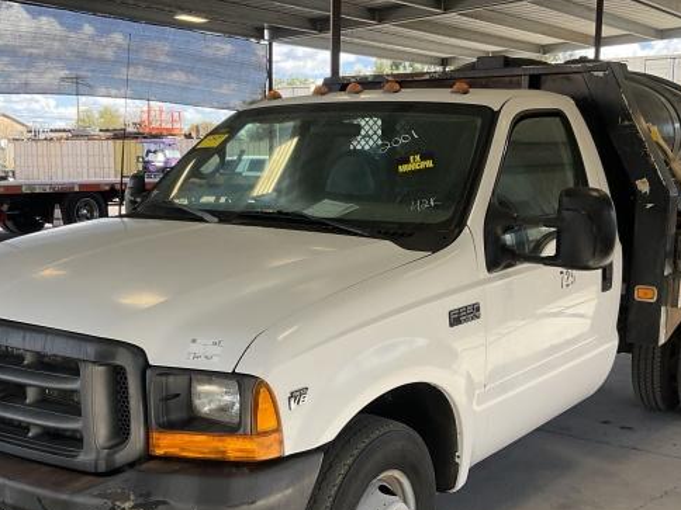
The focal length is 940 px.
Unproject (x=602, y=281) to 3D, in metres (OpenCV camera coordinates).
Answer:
(1.30, 0.14, 4.69)

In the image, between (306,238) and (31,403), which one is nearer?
(31,403)

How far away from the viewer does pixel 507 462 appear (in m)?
5.24

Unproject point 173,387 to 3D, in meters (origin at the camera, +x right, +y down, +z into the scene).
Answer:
(-0.49, 0.39, 2.75)

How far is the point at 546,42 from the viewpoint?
78.2ft

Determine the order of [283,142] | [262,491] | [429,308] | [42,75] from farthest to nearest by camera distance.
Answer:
[42,75] → [283,142] → [429,308] → [262,491]

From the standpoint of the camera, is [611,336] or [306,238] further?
[611,336]

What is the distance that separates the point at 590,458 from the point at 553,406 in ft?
3.73

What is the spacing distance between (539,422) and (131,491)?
226 cm

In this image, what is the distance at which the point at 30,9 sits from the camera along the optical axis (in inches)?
666

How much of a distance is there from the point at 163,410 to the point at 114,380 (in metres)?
0.18

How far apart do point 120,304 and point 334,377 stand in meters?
0.71

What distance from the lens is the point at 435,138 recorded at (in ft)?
13.3

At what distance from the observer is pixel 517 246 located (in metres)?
3.82

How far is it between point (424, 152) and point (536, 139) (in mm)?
615

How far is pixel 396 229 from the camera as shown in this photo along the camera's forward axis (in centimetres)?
368

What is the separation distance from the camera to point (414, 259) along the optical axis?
341cm

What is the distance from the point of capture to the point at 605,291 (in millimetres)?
4726

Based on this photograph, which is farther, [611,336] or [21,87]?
[21,87]

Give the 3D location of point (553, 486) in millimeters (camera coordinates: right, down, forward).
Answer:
(1118, 1218, 4887)

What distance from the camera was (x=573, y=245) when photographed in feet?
11.7

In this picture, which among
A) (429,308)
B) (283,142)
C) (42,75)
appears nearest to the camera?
(429,308)

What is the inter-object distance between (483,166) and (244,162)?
1.24m
